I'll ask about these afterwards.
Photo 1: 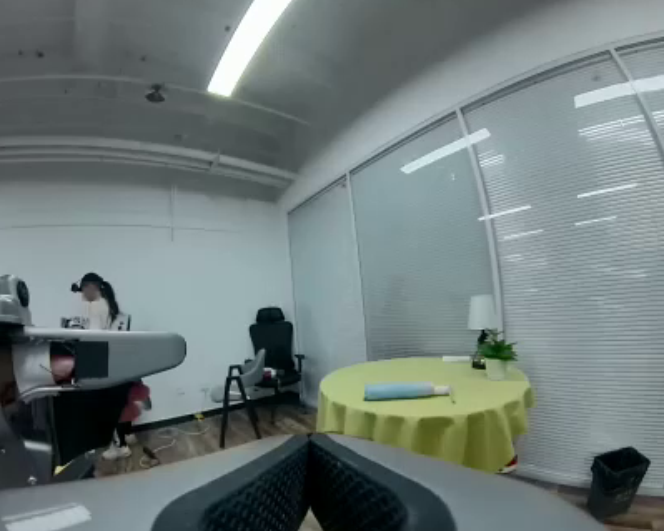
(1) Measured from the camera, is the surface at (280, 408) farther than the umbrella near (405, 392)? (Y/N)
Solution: Y.
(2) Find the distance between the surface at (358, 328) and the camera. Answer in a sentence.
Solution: The surface at (358, 328) has a depth from the camera of 2.17 m.
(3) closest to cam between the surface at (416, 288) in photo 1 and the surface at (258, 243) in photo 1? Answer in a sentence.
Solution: Of the two, the surface at (416, 288) in photo 1 and the surface at (258, 243) in photo 1, the one nearest the camera is the surface at (416, 288) in photo 1.
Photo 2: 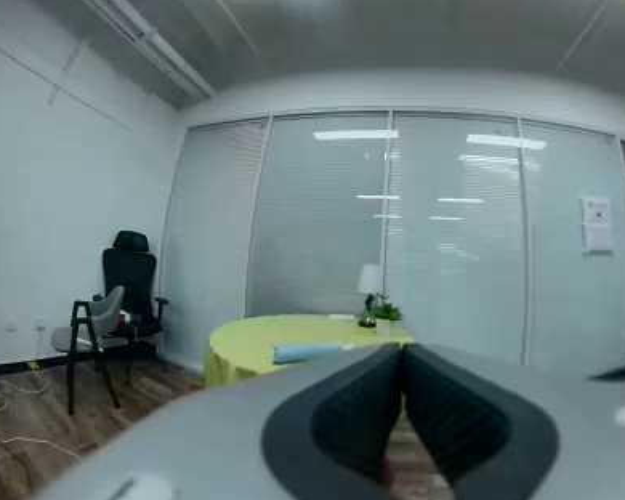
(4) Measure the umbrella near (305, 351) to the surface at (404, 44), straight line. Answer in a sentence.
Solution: Measured in 3D, the distance from the umbrella near (305, 351) to the surface at (404, 44) is 2.61 m.
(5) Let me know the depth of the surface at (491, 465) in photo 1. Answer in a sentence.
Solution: The estimated depth of the surface at (491, 465) in photo 1 from the camera is 0.63 m.
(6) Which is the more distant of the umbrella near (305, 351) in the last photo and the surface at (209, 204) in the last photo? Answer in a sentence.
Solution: Ranking the umbrella near (305, 351) in the last photo and the surface at (209, 204) in the last photo by depth, the farther comes out as the surface at (209, 204) in the last photo.
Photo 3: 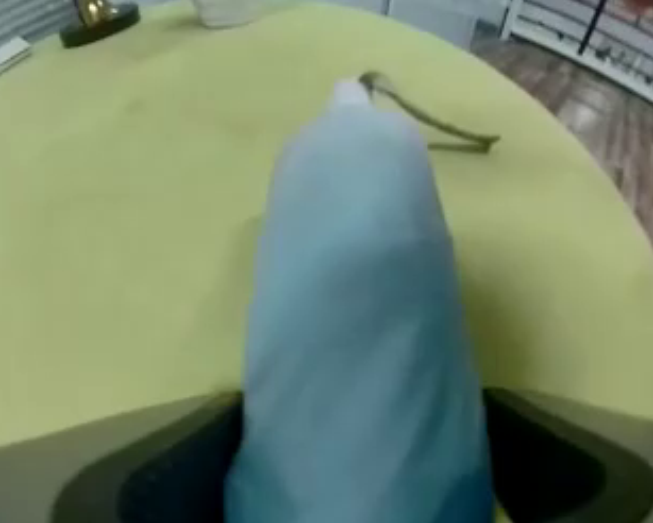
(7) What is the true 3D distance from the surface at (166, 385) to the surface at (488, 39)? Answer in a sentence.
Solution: Between the surface at (166, 385) and the surface at (488, 39), the distance is 3.54 m.
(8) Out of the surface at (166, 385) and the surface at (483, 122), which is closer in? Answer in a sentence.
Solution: Of the surface at (166, 385) and the surface at (483, 122), the camera is closer to the surface at (166, 385).
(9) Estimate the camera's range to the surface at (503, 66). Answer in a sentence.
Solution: The surface at (503, 66) sits 2.02 m from the camera.
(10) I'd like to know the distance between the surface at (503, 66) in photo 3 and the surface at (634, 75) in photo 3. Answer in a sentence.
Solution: The 3D distance between the surface at (503, 66) in photo 3 and the surface at (634, 75) in photo 3 comes to 1.66 m.
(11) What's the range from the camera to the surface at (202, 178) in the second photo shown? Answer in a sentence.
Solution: The surface at (202, 178) in the second photo shown is at a depth of 2.35 m.
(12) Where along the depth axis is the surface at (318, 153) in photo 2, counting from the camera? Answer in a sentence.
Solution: The image puts the surface at (318, 153) in photo 2 at a depth of 1.94 m.
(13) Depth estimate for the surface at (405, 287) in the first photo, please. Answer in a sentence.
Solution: The surface at (405, 287) in the first photo lies at roughly 1.87 m from the camera.
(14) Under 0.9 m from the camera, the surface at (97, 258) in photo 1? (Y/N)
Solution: N.
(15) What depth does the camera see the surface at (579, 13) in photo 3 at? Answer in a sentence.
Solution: The distance from the camera to the surface at (579, 13) in photo 3 comes out to 2.10 m.
